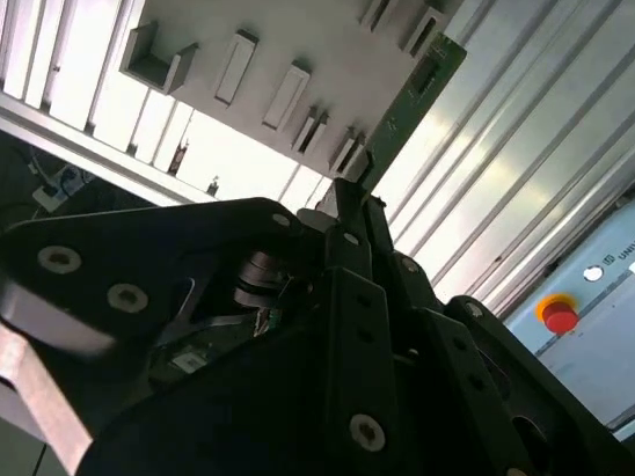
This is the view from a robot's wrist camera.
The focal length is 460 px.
**Question:** Which of the surface at column 65, row 350 and the surface at column 12, row 219 is the camera farther from?
**Answer:** surface at column 12, row 219

**Question:** Judging from the image, how far is the surface at column 249, row 290 from the surface at column 376, row 416? Use cm.
**Answer:** 5.3

**Question:** How long would a straight line from the surface at column 262, row 222 to the surface at column 540, row 316 be? Use cm.
**Answer:** 40.9

**Question:** If you measured straight from the surface at column 65, row 350 to the surface at column 12, row 219 with a ruler, what would you get? Use cm.
**Answer:** 161.5

**Question:** Depth of the surface at column 376, row 416 from the viewer? Use cm.
**Answer:** 6.8

**Question:** camera distance: the surface at column 249, row 290 less than the surface at column 540, row 316?
**Answer:** Yes.

